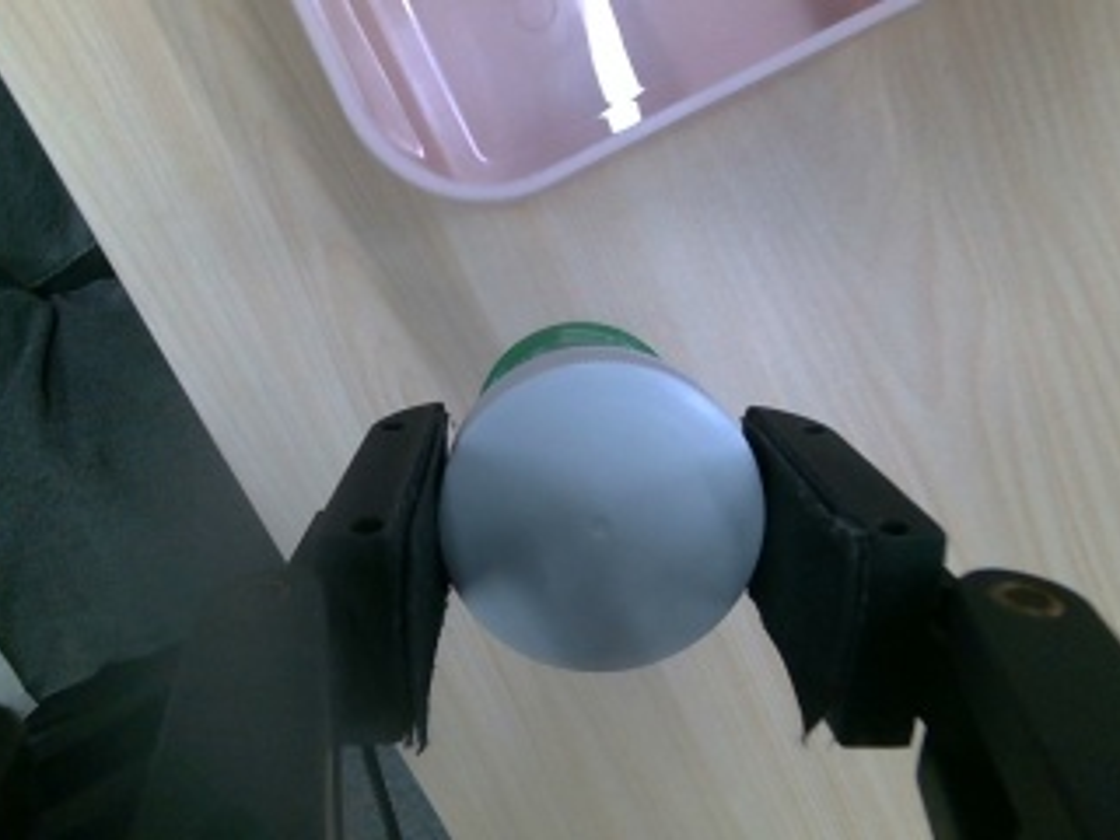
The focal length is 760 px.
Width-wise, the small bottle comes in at 3.8 centimetres.
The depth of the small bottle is 8.8 centimetres.
